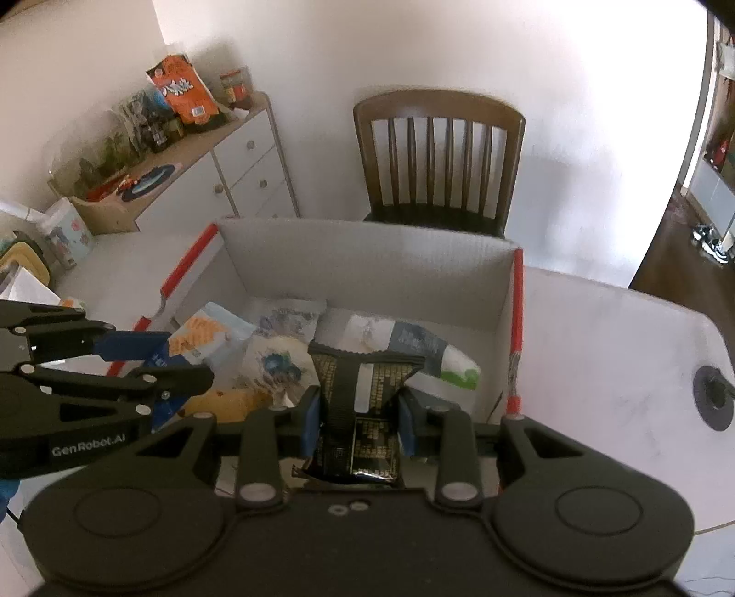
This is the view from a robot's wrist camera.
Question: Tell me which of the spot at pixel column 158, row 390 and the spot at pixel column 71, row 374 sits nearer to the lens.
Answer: the spot at pixel column 71, row 374

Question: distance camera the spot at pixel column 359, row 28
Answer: 65.3cm

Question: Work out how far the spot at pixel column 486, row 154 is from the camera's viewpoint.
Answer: 81.7cm

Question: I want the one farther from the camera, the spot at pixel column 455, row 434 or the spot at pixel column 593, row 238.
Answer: the spot at pixel column 593, row 238

